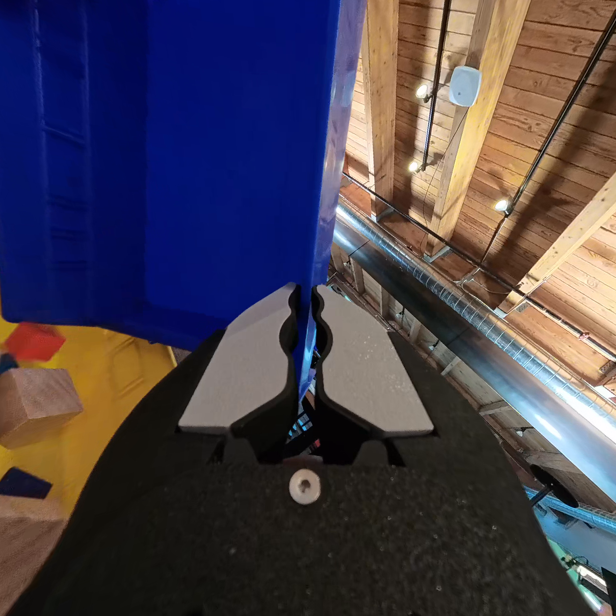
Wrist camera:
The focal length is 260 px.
How far is point (x=369, y=443) from me, looking through this camera in cm? Return JSON.
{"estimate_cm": 6.0}

Work out how far point (x=140, y=75) is from point (x=143, y=73). Use cm. Return JSON.
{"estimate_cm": 0.3}

Is point (x=135, y=471) less than 3 cm away from where the picture was taken? Return JSON.
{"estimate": false}

Now find how far point (x=232, y=424) is from point (x=135, y=471). Use cm. Return JSON.
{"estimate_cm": 2.1}

What distance separates point (x=140, y=75) from the camera in cm? Return JSON.
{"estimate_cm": 19.9}

How far off is point (x=143, y=73) from whoever took this picture in cm? Return JSON.
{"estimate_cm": 20.0}

